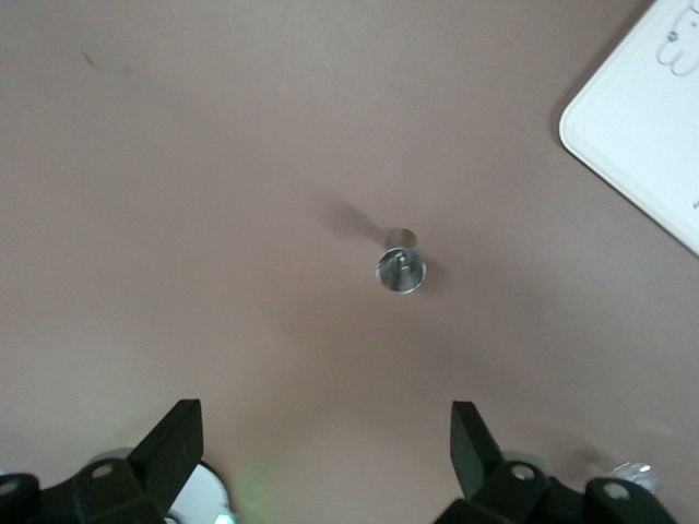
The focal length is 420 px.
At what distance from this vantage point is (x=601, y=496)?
0.10m

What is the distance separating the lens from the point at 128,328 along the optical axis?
1.992 feet

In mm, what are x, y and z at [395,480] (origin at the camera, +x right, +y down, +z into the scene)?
(65, 325, 639)

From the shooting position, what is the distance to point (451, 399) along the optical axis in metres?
0.59

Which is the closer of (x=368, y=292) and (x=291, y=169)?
(x=291, y=169)

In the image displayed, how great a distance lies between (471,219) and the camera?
0.51 meters

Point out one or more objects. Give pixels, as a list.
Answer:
- small metal jigger [401, 268]

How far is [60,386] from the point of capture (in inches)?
25.56

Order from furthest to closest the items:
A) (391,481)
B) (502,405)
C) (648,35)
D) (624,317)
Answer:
(391,481), (502,405), (624,317), (648,35)

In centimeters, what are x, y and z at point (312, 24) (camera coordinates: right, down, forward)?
(-4.5, -27.0, 46.8)

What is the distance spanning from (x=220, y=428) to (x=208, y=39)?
53.4 centimetres

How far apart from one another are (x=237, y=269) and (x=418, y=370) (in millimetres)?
281

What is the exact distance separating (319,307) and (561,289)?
310mm

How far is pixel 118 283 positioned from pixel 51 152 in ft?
0.61

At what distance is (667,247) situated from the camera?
0.50 m

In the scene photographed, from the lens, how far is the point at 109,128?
1.722 ft

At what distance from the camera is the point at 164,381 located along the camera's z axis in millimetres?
627

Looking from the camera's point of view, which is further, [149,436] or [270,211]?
[270,211]
